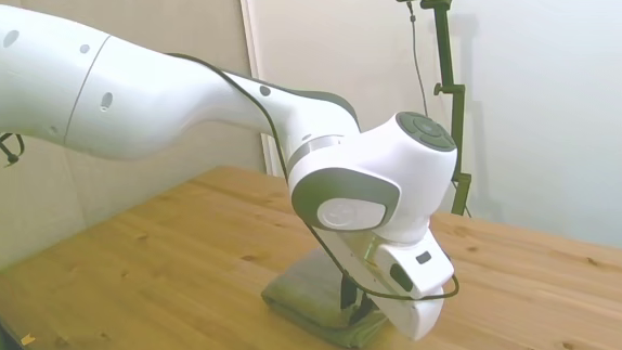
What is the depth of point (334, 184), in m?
0.41
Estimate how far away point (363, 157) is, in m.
0.42
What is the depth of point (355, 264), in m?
0.56
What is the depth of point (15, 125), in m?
0.34
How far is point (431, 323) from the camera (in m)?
0.49
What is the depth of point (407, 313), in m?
0.50
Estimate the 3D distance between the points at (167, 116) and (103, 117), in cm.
5.2
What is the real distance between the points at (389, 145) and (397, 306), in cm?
22.2
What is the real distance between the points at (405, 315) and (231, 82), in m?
0.34
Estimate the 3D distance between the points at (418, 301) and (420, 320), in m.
0.03
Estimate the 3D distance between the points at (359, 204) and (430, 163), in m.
0.08
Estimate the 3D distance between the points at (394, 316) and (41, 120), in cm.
44.6
